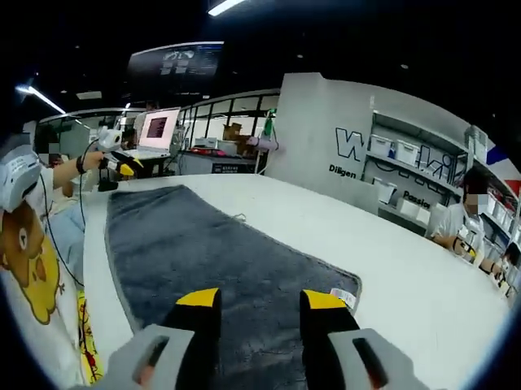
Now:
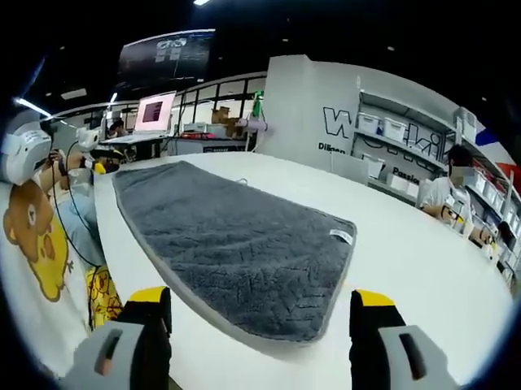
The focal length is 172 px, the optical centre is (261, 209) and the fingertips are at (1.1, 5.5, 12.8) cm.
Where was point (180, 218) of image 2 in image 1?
[160, 266]
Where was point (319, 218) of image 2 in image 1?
[319, 273]
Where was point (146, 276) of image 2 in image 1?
[121, 337]
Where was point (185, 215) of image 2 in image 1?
[166, 264]
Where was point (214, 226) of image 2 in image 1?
[194, 283]
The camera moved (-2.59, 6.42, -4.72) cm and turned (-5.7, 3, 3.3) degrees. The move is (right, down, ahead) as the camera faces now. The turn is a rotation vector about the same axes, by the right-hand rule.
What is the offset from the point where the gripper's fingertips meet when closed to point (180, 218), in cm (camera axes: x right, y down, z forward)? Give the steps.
Same point in image 1: (160, 266)
Lens distortion: too large to triangulate
Depth by eye ≈ 28.0 cm
Right of the camera ≈ -14.4 cm
Down from the camera ≈ 1.5 cm
From the fingertips = (right, down, depth) - fingertips = (-14.4, 1.5, 28.0) - (1.1, 5.5, 12.8) = (-15.5, -4.0, 15.2) cm
Would closing now pinch that exact spot? no
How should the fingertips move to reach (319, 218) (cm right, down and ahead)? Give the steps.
Same point in image 1: (319, 273)
Lens distortion: too large to triangulate
Depth by eye ≈ 35.5 cm
Right of the camera ≈ 12.3 cm
Down from the camera ≈ 2.0 cm
From the fingertips = (right, down, depth) - fingertips = (12.3, 2.0, 35.5) - (1.1, 5.5, 12.8) = (11.2, -3.5, 22.7) cm
Would closing now pinch that exact spot? no
